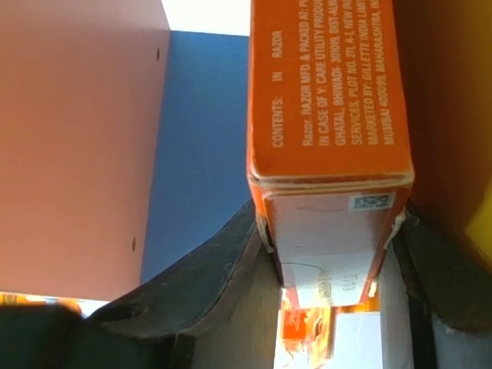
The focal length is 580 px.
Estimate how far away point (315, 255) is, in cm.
11.6
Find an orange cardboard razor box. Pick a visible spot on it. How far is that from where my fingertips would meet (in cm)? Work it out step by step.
Where the fingertips would meet: at (325, 203), depth ≈ 14.9 cm
Orange cardboard razor box: at (329, 141), depth ≈ 8.7 cm
Ahead = object depth − fingertip depth = 8.7 − 14.9 = -6.2 cm
Right of the fingertips ≈ 0.1 cm
Down from the fingertips ≈ -1.6 cm
Total distance = √(ahead² + right² + down²) = √((-6.2)² + 0.1² + (-1.6)²) = 6.4 cm
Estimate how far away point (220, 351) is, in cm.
6.6
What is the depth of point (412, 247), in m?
0.102
